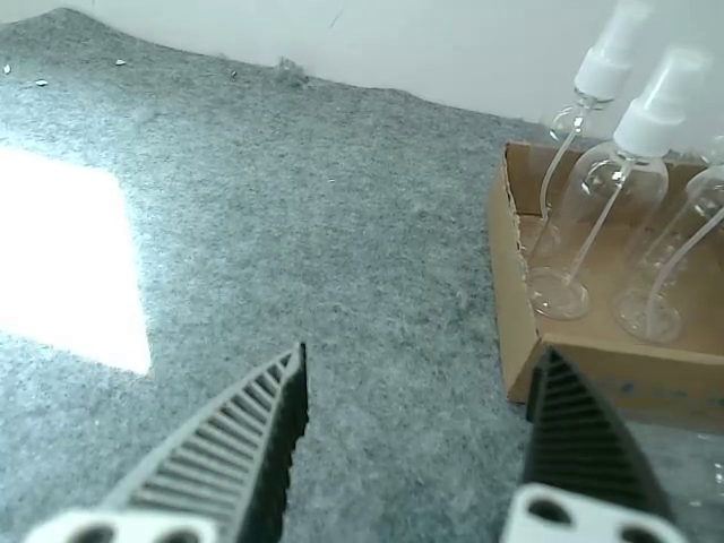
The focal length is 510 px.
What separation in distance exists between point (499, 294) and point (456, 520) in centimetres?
12.3

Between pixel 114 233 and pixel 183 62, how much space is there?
0.236 meters

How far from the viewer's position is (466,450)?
0.762 ft

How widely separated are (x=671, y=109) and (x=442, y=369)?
0.153m

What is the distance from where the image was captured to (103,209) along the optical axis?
32.7cm

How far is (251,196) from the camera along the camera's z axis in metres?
0.348

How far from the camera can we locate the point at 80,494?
207mm

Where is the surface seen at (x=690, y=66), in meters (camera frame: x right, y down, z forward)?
(0.127, -0.080, 0.197)

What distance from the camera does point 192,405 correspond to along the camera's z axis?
23.7 cm

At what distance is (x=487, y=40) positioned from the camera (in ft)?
1.378

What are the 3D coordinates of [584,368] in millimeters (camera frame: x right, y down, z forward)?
(96, 41, 220)

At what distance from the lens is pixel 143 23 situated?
49.3cm

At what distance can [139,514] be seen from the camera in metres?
0.074

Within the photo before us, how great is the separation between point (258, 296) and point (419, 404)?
107 millimetres

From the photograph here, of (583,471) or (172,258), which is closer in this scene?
(583,471)

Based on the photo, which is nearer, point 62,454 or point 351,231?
point 62,454

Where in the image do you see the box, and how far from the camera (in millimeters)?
[516, 294], 252 millimeters

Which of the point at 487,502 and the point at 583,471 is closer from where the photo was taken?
the point at 583,471
